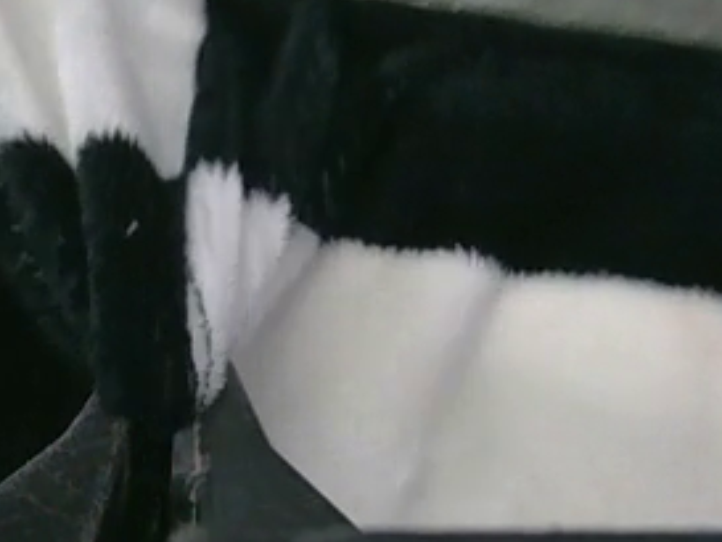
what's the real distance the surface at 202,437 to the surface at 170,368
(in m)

0.021

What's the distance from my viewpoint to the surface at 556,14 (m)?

0.437

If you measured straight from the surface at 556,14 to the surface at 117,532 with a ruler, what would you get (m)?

0.380

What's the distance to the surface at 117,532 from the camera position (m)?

0.086

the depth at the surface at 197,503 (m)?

0.092

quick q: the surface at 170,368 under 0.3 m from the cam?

yes

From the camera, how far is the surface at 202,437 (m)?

0.108

